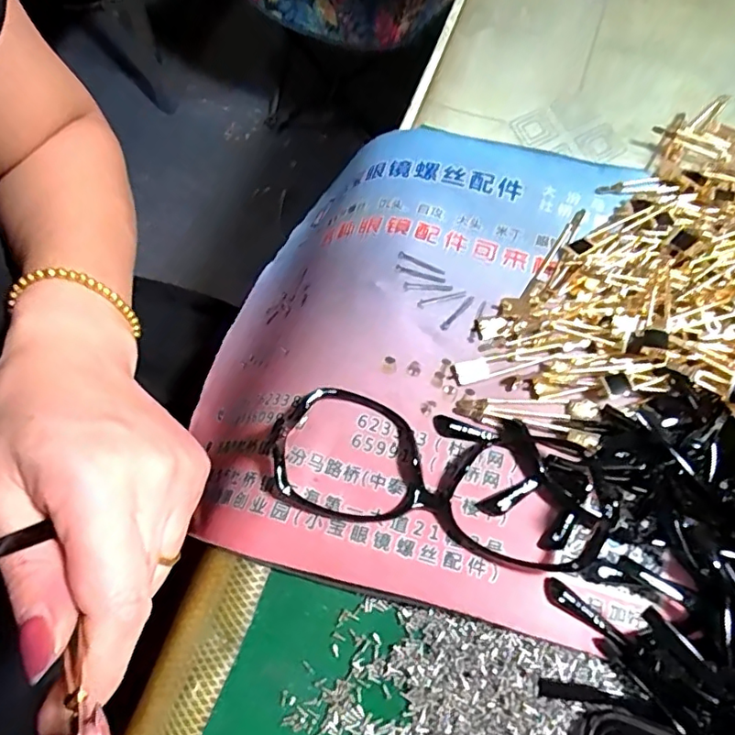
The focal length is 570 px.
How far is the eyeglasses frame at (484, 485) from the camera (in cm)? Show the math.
Edges: (272, 428), (617, 522)
True size: about 15.5 cm
Size in the image = sqrt((617 - 272)^2 + (522 - 428)^2) = 358 px
Distance = focal length * true size / size in the image = 570 * 15.5 / 358 = 24.7 cm
